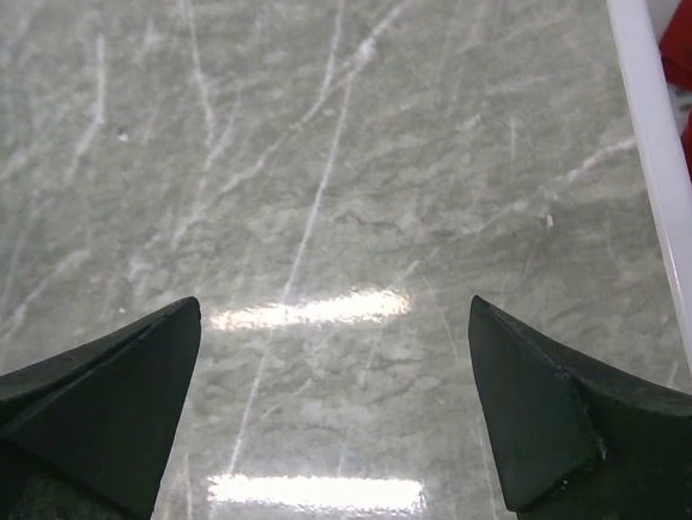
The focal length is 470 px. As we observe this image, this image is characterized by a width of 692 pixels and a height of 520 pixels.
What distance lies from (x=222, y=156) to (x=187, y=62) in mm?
105

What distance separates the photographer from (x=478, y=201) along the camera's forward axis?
0.981 ft

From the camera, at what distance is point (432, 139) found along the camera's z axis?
31.8 centimetres

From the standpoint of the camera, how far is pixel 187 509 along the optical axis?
12.98 inches

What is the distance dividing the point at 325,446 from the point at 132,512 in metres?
0.21

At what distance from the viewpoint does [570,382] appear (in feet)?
0.27

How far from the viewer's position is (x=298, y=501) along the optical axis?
0.994ft

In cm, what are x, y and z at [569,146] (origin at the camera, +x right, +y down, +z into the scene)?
(13.7, -7.0, 28.6)

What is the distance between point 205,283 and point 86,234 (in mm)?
140

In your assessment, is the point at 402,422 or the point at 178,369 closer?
the point at 178,369

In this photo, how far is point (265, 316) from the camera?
337mm

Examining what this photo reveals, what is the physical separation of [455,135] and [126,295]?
0.29 metres

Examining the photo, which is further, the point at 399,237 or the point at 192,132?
the point at 192,132

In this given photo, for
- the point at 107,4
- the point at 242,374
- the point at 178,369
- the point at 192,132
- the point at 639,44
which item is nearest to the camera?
the point at 178,369

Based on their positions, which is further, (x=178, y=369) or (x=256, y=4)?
(x=256, y=4)

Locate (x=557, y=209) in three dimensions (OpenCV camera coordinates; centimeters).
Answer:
(12.7, -3.1, 28.1)

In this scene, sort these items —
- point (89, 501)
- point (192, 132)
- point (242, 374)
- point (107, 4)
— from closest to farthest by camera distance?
point (89, 501)
point (242, 374)
point (192, 132)
point (107, 4)

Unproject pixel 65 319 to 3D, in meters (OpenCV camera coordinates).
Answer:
(-0.242, 0.051, 0.405)

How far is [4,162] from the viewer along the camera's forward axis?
47.7cm

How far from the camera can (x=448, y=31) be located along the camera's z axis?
0.33 m

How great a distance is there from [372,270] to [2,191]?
15.81 inches

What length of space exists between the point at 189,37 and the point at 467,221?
0.996ft

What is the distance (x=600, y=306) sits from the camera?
0.864ft
